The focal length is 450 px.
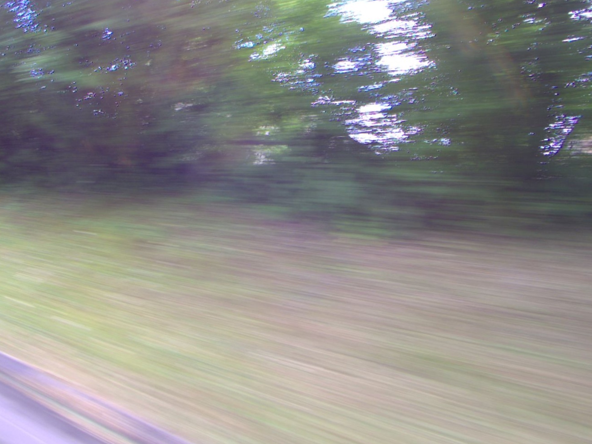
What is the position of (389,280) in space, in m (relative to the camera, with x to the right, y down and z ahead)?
(0.98, 0.60, 4.85)

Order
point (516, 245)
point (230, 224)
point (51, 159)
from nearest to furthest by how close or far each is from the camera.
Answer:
point (516, 245) → point (230, 224) → point (51, 159)

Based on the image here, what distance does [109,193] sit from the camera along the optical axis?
888 centimetres

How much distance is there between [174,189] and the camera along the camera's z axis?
28.4 ft

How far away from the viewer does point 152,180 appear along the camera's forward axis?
8988 mm

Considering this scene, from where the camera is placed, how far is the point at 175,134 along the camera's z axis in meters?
9.17

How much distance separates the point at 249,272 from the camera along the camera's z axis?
527 cm

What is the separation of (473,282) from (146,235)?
4452 millimetres

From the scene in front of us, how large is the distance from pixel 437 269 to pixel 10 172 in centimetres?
1047

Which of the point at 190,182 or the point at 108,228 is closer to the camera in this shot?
the point at 108,228

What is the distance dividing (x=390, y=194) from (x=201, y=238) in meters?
2.68

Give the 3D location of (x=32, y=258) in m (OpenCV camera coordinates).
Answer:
(-3.83, 0.51, 6.12)

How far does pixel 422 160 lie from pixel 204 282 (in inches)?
127

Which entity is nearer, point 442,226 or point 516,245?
point 516,245

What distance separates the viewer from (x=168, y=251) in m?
6.00

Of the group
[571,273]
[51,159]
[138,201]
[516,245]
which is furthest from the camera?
[51,159]

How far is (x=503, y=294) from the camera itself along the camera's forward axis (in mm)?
4383

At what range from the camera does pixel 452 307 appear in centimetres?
426

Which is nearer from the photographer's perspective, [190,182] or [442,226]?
[442,226]

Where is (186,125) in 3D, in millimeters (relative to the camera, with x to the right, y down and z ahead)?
(-1975, -1668, 7879)

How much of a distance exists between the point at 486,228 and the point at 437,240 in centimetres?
53

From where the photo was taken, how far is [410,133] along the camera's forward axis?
16.4ft

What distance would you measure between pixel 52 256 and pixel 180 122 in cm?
353
